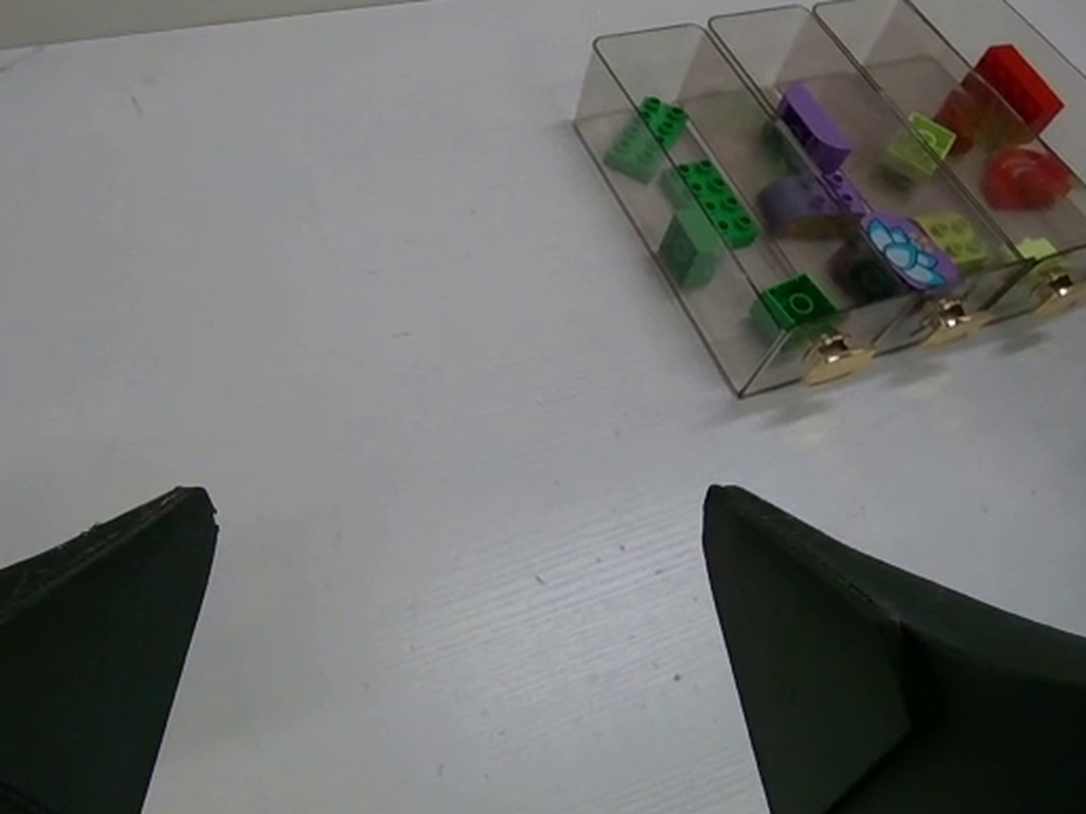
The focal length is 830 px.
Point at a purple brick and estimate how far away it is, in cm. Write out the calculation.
Pixel: (804, 117)
Edges: (785, 94), (840, 163)
Apparent size = √((840 - 785)² + (163 - 94)²) = 88 px
True size ≈ 5.5 cm
Depth = focal length × true size / apparent size = 830 × 5.5 / 88 = 51.9 cm
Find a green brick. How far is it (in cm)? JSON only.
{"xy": [644, 140], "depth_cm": 44.8}
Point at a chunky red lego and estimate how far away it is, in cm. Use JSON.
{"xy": [1006, 70], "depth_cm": 55.0}
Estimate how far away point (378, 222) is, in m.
0.47
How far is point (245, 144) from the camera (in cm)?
48.6
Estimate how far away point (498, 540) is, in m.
0.38
